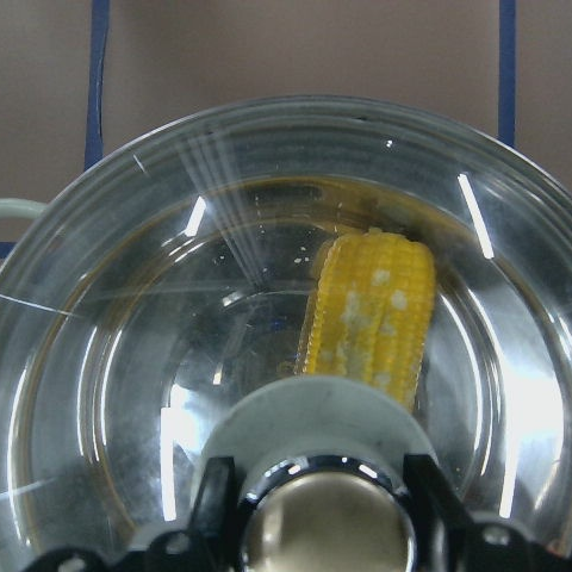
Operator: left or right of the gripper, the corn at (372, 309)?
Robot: Confirmed: right.
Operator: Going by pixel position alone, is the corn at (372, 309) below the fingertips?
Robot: No.
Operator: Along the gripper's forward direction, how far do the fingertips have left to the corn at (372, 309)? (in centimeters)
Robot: Approximately 6.8 cm.
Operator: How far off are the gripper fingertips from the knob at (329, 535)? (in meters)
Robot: approx 0.036 m
